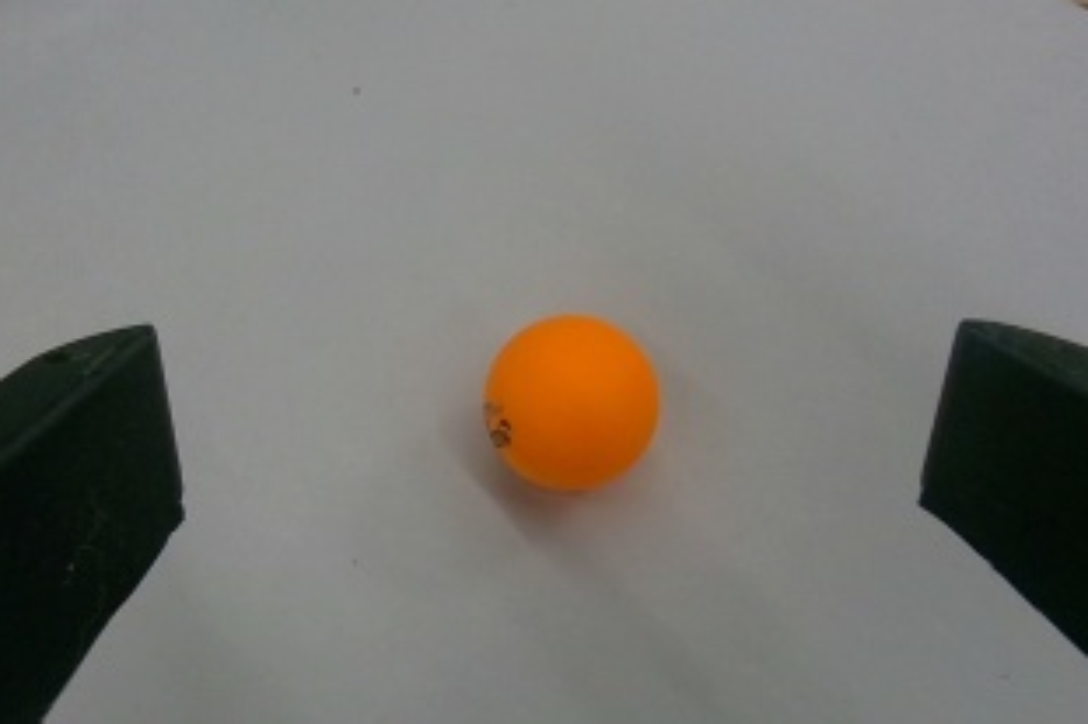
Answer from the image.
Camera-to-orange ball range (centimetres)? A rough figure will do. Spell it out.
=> Sixteen centimetres
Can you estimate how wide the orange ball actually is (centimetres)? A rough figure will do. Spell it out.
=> Four centimetres
